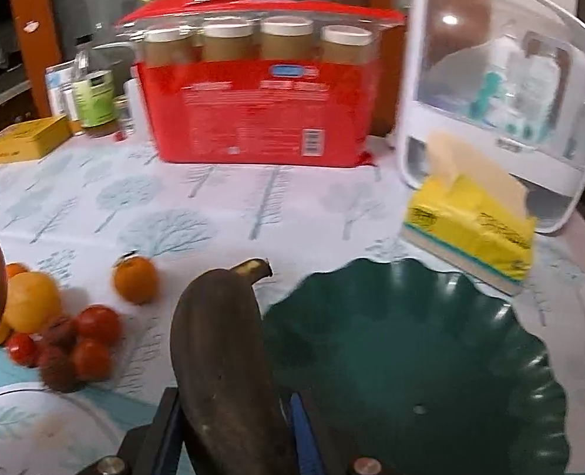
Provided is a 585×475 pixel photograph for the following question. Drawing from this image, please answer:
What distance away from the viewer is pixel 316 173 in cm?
45.4

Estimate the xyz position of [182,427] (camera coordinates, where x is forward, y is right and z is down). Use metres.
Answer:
(0.095, -0.033, 0.058)

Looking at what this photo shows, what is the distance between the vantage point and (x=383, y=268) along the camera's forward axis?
282 mm

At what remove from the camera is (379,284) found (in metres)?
0.276

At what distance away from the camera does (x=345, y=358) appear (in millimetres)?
237

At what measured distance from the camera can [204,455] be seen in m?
0.088

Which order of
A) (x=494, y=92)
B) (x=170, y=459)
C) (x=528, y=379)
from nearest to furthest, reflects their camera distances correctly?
(x=170, y=459)
(x=528, y=379)
(x=494, y=92)

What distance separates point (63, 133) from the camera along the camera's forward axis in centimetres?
56.4

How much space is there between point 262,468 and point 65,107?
720 mm

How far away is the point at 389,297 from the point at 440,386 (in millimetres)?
81

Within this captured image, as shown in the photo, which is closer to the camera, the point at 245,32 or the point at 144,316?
the point at 144,316

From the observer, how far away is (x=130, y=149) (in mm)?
514

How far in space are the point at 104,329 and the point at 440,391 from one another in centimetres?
24.2

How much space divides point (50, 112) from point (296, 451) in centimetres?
86.6

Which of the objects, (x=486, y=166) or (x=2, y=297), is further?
(x=486, y=166)

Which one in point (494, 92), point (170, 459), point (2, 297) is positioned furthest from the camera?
point (494, 92)

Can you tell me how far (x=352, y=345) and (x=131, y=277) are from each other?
6.82 inches

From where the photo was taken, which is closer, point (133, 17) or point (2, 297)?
point (2, 297)

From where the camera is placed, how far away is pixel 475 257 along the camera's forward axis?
1.020 feet

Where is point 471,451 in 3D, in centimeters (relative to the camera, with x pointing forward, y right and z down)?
(18.2, 12.3, 12.9)

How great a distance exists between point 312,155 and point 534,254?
0.994ft

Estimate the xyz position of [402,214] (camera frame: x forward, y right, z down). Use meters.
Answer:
(0.394, 0.124, -0.029)

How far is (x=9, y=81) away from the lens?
3.902ft
